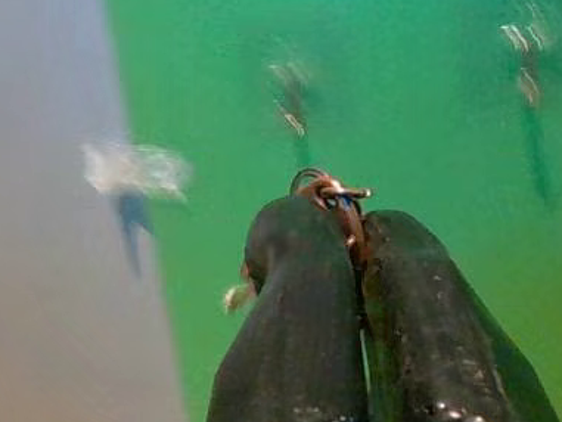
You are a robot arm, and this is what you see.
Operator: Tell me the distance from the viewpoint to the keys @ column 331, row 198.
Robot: Somewhere near 0.103 metres.
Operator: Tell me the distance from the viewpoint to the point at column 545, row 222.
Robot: Somewhere near 0.224 metres.
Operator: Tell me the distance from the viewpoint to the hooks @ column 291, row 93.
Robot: Somewhere near 0.245 metres.
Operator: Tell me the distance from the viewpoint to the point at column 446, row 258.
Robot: Somewhere near 0.079 metres.
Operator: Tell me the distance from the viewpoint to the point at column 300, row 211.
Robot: Somewhere near 0.090 metres.
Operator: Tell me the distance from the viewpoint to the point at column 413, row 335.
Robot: Somewhere near 0.065 metres.
